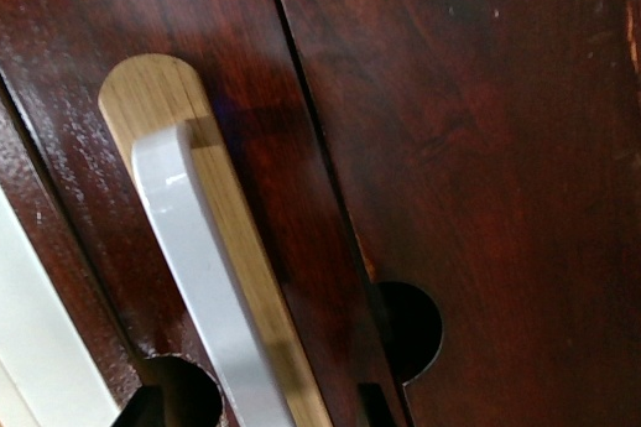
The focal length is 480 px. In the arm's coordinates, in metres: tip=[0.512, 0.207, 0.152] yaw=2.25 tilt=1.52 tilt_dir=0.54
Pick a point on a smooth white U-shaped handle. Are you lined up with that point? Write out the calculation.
Smooth white U-shaped handle: at (166, 176)
Going straight down, the gripper lands at: (388, 334)
Offset right in the picture: about -0.067 m
Offset up in the picture: about 0.048 m
Picture right, in the arm's axes = (cos(yaw), sin(yaw)) = (cos(2.25), sin(2.25)) = (-0.628, 0.778)
Picture up, in the arm's axes = (-sin(yaw), cos(yaw)) = (-0.778, -0.628)
Move = offset right * picture right + offset up * picture up = -0.067 * (-0.628, 0.778) + 0.048 * (-0.778, -0.628) = (0.005, -0.082) m
Target = tip + move = (0.512, 0.207) + (0.005, -0.082) = (0.517, 0.125) m
Length of the move = sqrt(0.005^2 + (-0.082)^2) = 0.082 m
Lined up (within 0.02 m)? 0.082 >= 0.02, so no
